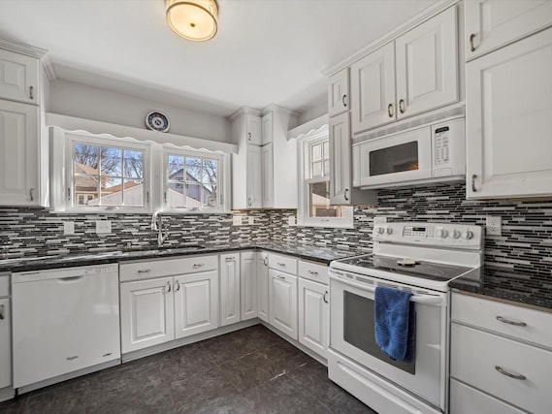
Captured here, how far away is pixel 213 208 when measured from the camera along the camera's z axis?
3280mm

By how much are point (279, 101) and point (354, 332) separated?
7.88 ft

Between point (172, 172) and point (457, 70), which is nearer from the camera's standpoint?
point (457, 70)

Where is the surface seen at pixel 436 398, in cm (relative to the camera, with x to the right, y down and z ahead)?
(81, 97, 138)

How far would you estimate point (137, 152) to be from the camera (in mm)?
2804

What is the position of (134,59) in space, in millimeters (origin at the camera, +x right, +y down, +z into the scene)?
(-1159, -1203, 2161)

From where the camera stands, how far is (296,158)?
3276 millimetres

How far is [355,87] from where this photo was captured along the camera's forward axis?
2137 millimetres

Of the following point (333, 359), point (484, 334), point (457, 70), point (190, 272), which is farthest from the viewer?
point (190, 272)

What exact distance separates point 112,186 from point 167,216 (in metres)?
0.61

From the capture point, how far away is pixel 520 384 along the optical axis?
1.16m

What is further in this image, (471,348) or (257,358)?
(257,358)

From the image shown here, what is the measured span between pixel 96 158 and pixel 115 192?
0.37m

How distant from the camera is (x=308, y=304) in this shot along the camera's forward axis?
2255 mm

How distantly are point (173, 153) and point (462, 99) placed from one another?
267cm

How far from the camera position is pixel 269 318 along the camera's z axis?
2.71m

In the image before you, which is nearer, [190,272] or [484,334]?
[484,334]

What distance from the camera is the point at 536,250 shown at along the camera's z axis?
1.57 metres

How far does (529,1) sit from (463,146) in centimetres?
71

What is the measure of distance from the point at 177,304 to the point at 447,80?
2654 mm

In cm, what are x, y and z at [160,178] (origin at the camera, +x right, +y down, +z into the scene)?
(-126, -31, 289)

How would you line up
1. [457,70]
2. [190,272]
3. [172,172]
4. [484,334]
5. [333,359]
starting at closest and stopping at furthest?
[484,334] → [457,70] → [333,359] → [190,272] → [172,172]

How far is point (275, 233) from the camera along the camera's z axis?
3.58m
